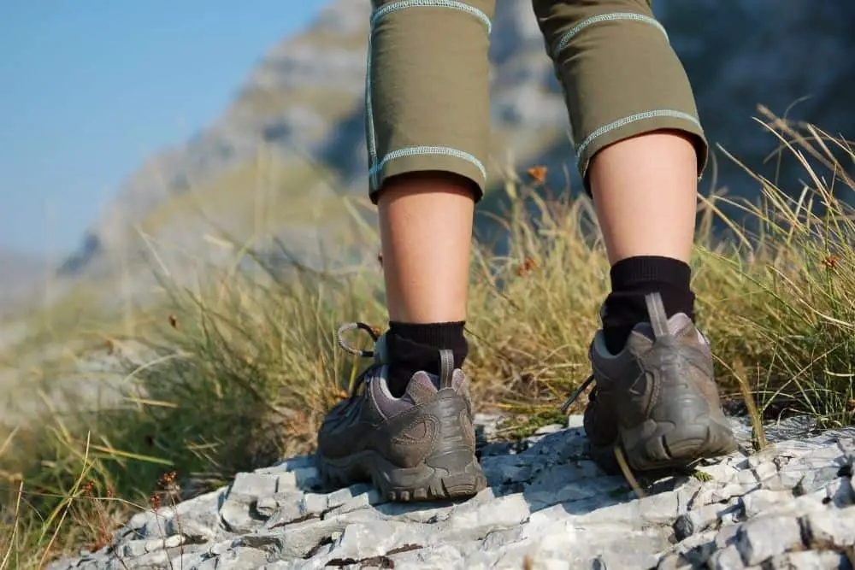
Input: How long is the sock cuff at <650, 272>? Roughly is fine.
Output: about 7 cm
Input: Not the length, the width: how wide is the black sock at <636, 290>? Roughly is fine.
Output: about 8 cm
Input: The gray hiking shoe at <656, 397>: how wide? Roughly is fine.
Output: about 12 cm
